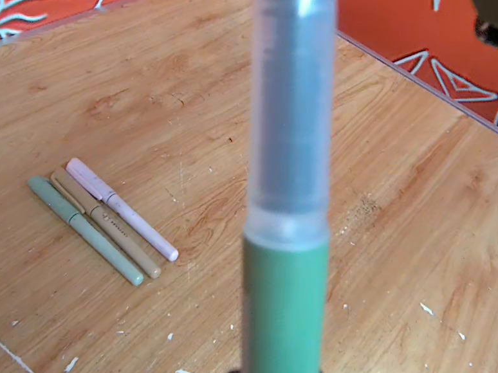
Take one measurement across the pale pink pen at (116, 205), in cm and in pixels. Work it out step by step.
Physical size ~ 13.5 cm
Opposite edges: (69, 162), (176, 259)
Apparent size = sqrt((176 - 69)**2 + (259 - 162)**2) = 144 px
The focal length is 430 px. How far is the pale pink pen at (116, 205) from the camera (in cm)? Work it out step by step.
Distance = focal length * physical size / apparent size = 430 * 13.5 / 144 = 40.3 cm
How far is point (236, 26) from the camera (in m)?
0.634
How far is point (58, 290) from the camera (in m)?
0.336
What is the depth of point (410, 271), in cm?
40.4
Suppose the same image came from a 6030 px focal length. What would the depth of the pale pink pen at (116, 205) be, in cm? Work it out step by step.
Distance = focal length * physical size / apparent size = 6030 * 13.5 / 144 = 565.3 cm
